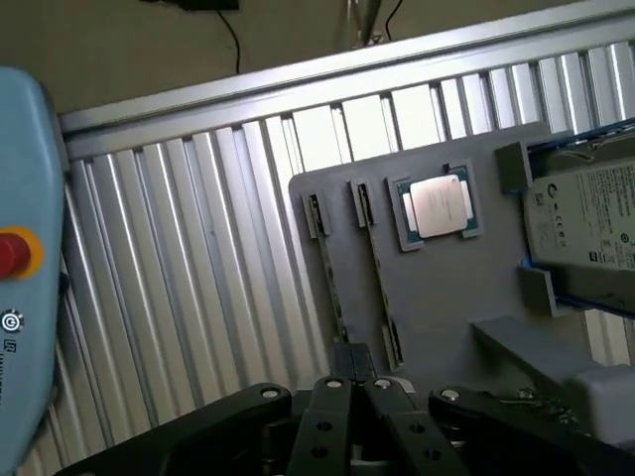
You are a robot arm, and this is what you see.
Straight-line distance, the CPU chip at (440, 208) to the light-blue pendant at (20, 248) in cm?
29.1

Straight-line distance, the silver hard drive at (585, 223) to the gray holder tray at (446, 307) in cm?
11.4

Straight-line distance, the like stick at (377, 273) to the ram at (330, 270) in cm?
3.7

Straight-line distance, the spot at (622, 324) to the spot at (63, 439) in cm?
47.1

